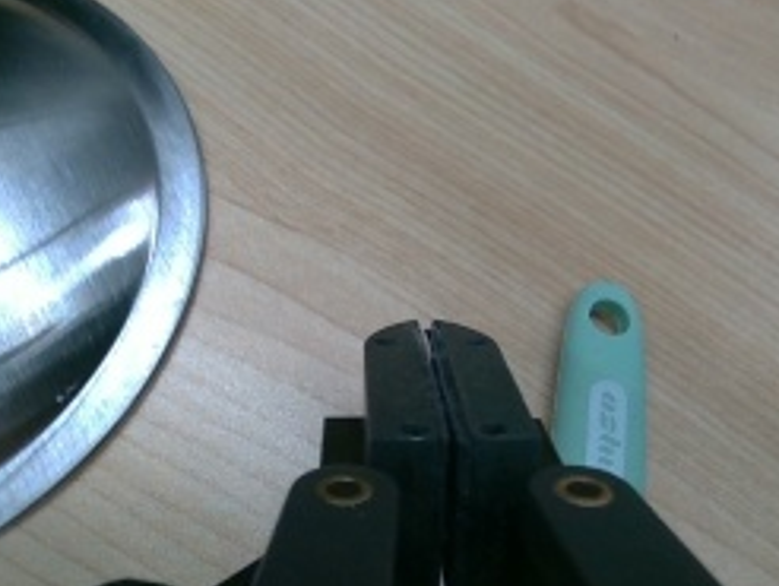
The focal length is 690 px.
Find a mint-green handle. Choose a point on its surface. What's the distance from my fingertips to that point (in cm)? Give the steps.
Where the fingertips would meet: at (420, 375), depth ~ 11.2 cm
Mint-green handle: at (603, 384), depth ~ 12.9 cm
Forward = object depth - fingertip depth = 12.9 - 11.2 = 1.7 cm
Right of the fingertips ~ 3.6 cm
Down from the fingertips ~ 0.3 cm
Total distance = sqrt(forward**2 + right**2 + down**2) = sqrt(1.7**2 + 3.6**2 + 0.3**2) = 4.0 cm
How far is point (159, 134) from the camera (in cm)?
14.7
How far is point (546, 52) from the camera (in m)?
0.168
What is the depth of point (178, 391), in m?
0.131
